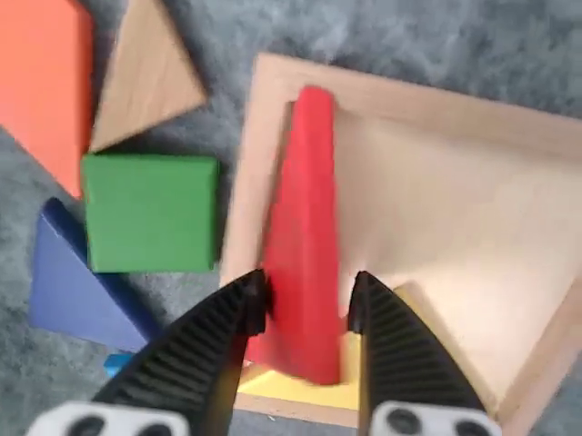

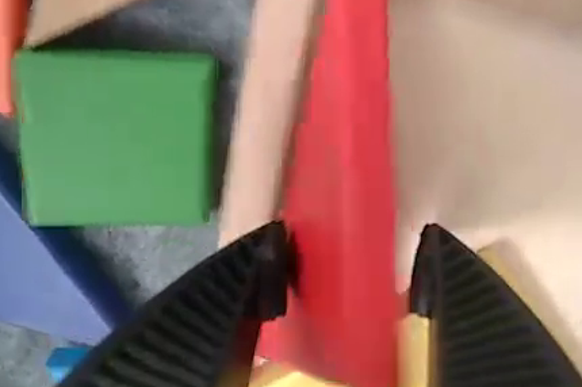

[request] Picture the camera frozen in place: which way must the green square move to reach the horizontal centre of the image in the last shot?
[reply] Right
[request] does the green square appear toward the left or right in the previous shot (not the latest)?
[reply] Left
